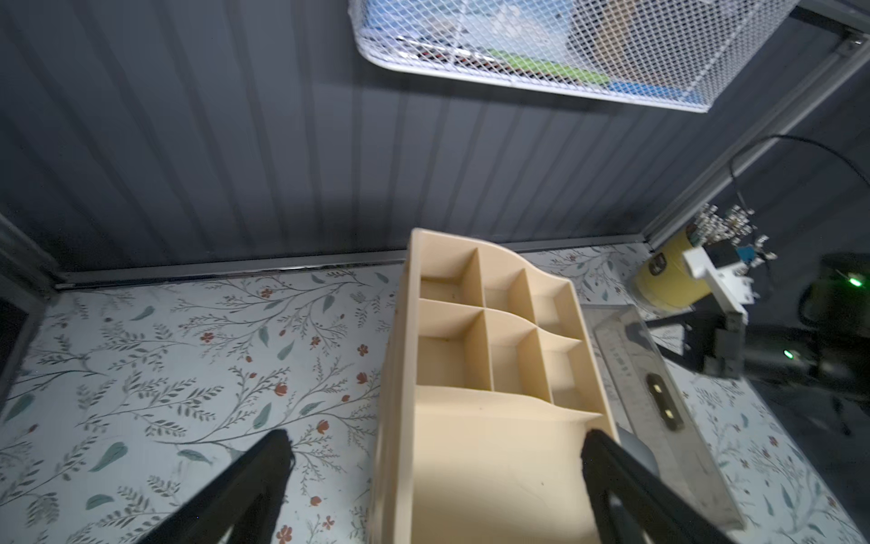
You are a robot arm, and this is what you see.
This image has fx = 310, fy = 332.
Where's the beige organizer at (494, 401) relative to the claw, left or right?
right

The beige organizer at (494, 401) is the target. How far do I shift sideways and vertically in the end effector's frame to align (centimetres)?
right by 3.6 cm / down by 6.4 cm

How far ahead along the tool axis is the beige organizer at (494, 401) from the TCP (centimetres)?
7.2 cm

